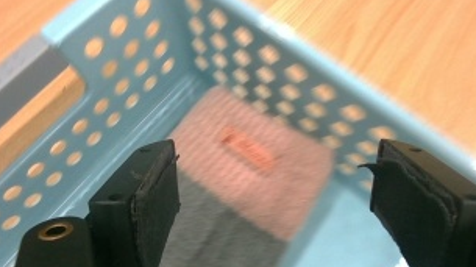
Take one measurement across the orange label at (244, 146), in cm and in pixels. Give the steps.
True span ~ 3.9 cm
Edge pixels: (222, 131), (272, 165)
Apparent span = sqrt((272 - 222)**2 + (165 - 131)**2) = 60 px
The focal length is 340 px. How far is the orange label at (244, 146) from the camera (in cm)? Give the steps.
Distance = focal length * true span / apparent span = 340 * 3.9 / 60 = 22.1 cm
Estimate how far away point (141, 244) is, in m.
0.075
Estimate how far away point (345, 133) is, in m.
0.167
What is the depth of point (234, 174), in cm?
20.8
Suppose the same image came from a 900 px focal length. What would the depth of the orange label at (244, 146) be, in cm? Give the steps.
Distance = focal length * true span / apparent span = 900 * 3.9 / 60 = 58.5 cm
